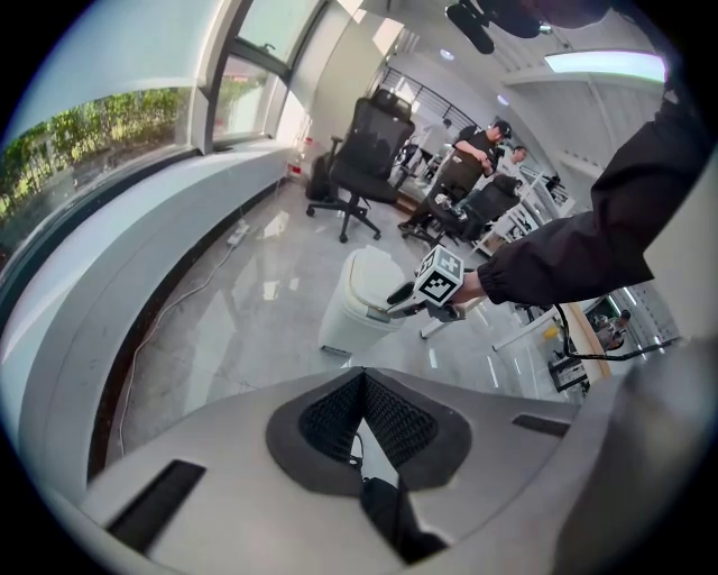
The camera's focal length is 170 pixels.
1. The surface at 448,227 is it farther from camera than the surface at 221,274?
Yes
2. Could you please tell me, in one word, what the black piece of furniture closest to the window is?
Chair
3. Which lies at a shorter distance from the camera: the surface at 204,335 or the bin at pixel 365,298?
The bin at pixel 365,298
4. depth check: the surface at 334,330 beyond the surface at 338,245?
No
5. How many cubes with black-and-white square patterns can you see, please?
There is one cube with black-and-white square patterns.
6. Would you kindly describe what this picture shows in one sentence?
A fisheye view of a bright office-like room with a shiny floor, where a dark-sleeved arm holds a device with a black-and-white patterned cube near a white bin, with people and office chairs in the background.
